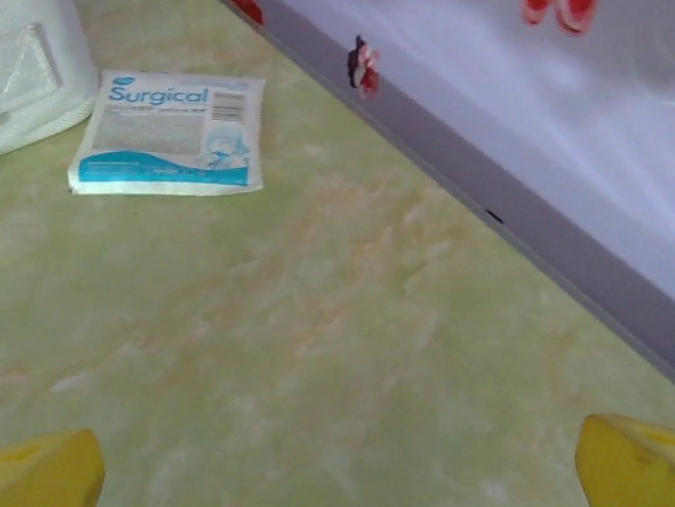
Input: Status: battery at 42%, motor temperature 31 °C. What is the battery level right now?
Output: 42%
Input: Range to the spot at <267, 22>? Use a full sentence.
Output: The range from the camera to the spot at <267, 22> is 44.1 cm.
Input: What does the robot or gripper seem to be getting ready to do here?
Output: possibly picking up an item
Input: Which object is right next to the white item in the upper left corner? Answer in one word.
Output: packet
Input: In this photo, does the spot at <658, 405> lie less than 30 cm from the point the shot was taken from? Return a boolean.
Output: True
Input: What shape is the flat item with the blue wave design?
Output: roughly rectangular
